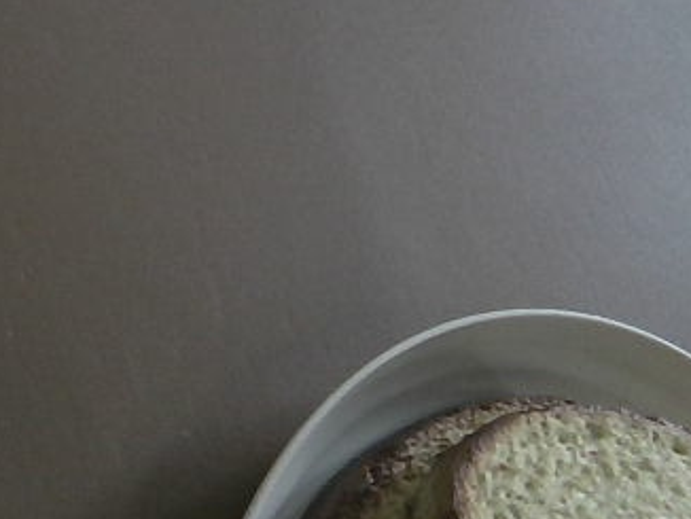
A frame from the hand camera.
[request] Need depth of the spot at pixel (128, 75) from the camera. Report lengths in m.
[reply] 0.252 m from the camera.
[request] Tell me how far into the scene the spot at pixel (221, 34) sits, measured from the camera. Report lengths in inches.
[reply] It's about 10.7 in away.
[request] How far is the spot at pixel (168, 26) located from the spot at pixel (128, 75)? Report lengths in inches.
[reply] roughly 0.8 in
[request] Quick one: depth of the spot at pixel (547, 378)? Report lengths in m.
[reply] About 0.270 m.
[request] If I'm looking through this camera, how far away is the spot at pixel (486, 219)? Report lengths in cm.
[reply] The depth is 29.4 cm.
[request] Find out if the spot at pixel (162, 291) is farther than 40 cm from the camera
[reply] no
